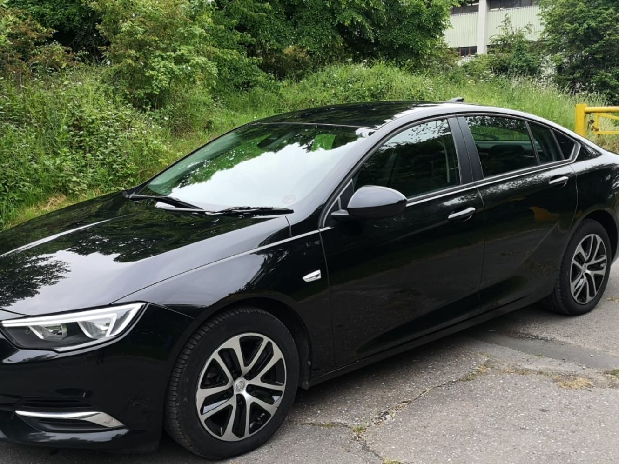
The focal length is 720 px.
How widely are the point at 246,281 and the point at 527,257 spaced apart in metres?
2.22

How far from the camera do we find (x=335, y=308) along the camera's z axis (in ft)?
11.7

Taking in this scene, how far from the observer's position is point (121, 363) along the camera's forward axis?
2847 millimetres

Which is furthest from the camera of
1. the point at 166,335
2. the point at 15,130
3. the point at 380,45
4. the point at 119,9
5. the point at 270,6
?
the point at 380,45

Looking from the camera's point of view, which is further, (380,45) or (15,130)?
(380,45)

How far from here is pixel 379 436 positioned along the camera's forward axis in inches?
136

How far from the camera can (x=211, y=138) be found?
1192 cm

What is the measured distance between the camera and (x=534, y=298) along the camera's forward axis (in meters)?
4.89

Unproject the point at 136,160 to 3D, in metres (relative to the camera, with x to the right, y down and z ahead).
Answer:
(-2.30, -0.94, 9.46)

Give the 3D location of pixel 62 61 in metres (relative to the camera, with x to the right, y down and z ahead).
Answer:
(-4.03, -2.77, 11.60)

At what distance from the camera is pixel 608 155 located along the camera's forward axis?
5531 mm

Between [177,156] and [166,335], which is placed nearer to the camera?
[166,335]

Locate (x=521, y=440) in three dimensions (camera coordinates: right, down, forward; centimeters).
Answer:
(101, 100, 343)

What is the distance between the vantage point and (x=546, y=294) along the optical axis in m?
5.00

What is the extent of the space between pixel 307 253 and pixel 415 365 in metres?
1.34

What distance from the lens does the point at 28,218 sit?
8.03 meters

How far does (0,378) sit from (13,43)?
9587 millimetres

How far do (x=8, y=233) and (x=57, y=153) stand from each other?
546cm

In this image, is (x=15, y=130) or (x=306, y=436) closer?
(x=306, y=436)

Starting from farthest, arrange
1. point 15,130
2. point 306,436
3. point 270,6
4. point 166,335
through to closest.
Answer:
point 270,6, point 15,130, point 306,436, point 166,335

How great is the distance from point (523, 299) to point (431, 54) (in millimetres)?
17773

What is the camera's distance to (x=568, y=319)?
17.2 feet

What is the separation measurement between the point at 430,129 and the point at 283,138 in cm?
88
